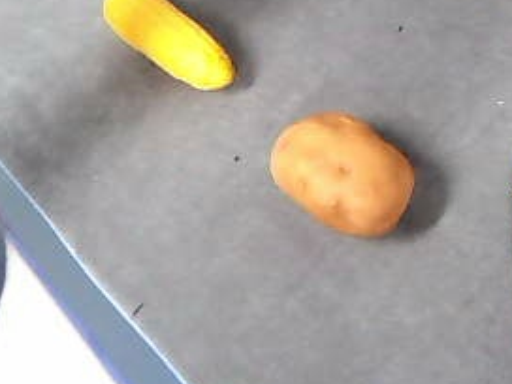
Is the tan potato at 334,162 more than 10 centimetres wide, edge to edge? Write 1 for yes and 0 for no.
0
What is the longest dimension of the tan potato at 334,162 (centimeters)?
8.3 centimetres
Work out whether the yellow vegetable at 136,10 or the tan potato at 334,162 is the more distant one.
the yellow vegetable
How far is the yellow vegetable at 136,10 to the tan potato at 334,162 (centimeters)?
22.1 centimetres
